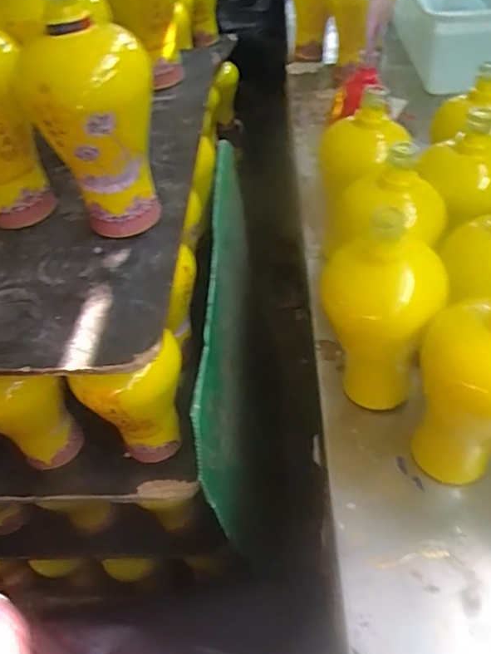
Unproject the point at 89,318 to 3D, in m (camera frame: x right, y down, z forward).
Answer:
(-0.132, -0.006, 0.461)

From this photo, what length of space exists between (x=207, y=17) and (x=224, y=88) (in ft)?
0.509

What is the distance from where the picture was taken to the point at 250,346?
1589 mm

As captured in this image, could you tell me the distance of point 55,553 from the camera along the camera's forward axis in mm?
801

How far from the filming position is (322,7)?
1074 mm

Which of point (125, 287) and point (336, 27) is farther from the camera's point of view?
point (336, 27)

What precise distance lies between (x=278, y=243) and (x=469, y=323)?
1225 mm

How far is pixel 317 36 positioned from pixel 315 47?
0.077ft

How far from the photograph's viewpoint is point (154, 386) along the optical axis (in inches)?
20.04

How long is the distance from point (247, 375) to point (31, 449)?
0.997 meters

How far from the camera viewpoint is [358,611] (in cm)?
42.1

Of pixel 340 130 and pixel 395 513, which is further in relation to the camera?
pixel 340 130

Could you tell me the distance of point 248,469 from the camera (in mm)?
1403

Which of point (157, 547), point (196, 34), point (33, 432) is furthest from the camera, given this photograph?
point (196, 34)

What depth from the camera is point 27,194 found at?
1.739 ft

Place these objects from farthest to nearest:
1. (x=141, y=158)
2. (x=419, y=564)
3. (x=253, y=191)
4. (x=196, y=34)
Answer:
(x=253, y=191), (x=196, y=34), (x=141, y=158), (x=419, y=564)

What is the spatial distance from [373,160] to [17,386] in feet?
1.401

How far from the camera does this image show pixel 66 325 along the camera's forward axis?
45.9 cm

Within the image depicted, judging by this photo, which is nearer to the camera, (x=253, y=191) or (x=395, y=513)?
(x=395, y=513)

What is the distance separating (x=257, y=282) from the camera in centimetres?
162.7

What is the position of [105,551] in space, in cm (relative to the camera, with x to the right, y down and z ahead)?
(-20.5, 33.0, 78.5)

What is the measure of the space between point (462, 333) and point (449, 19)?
2.509 feet

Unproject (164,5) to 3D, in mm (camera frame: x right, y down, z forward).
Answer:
(-96, -380, 665)
